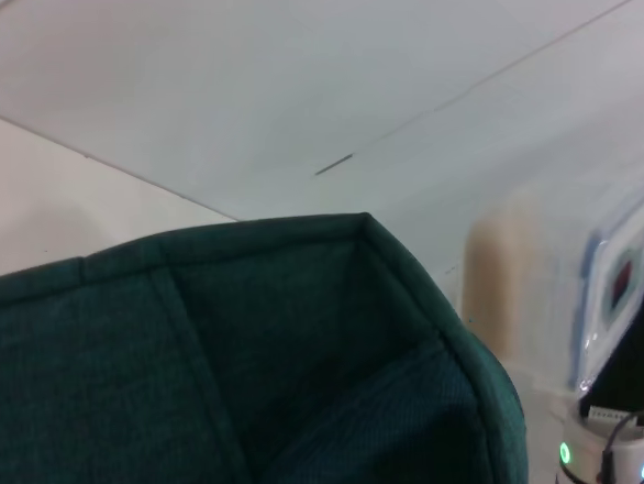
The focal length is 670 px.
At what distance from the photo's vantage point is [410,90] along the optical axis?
1.917 feet

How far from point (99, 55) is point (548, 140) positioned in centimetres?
58.3

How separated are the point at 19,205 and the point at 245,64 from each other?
0.572 feet

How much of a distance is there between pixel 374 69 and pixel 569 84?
0.879ft

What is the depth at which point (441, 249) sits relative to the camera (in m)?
1.127

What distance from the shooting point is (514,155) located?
82.8 centimetres

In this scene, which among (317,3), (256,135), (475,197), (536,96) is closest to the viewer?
(317,3)

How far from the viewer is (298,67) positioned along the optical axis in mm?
492

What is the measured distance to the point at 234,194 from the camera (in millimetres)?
657

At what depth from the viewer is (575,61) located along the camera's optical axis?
0.648 meters

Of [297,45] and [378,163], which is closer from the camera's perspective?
[297,45]

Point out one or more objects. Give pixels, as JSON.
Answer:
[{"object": "lunch box", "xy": [609, 289]}]

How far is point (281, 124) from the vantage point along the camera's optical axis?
562mm

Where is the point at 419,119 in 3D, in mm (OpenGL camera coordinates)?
(93, 118, -642)

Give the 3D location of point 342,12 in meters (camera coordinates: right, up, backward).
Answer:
(0.014, 0.154, -0.451)

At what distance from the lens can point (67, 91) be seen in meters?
0.429

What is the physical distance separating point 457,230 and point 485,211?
6.5 centimetres

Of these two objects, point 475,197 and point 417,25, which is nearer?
point 417,25
